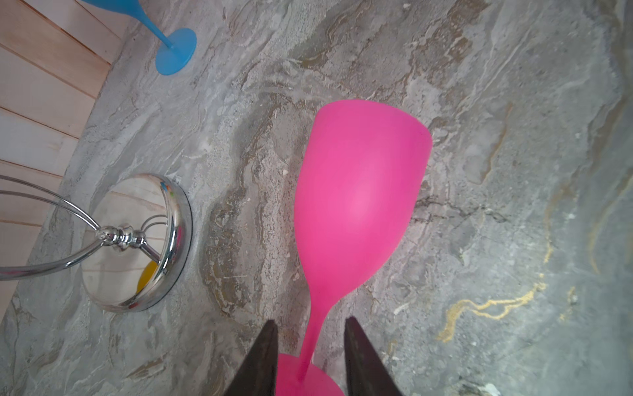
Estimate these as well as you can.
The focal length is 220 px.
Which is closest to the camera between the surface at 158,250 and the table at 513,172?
the table at 513,172
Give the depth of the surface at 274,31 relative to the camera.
27 centimeters
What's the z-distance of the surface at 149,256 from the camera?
23 centimeters
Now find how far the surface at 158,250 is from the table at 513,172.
32 centimeters
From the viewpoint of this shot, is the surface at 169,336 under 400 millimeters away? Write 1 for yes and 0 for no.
1
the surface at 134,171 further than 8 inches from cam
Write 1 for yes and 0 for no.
1
